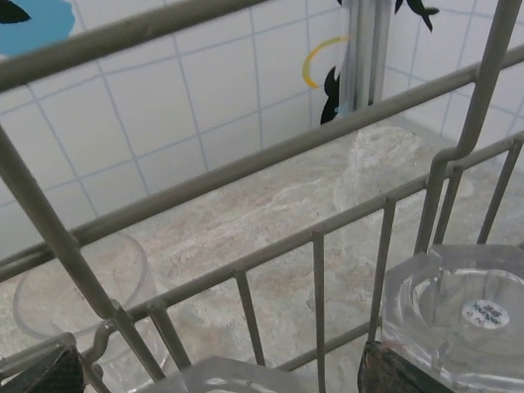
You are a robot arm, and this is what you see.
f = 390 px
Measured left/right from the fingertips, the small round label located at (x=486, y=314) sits 8.9 cm to the right.
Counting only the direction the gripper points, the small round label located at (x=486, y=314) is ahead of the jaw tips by 3.2 cm.
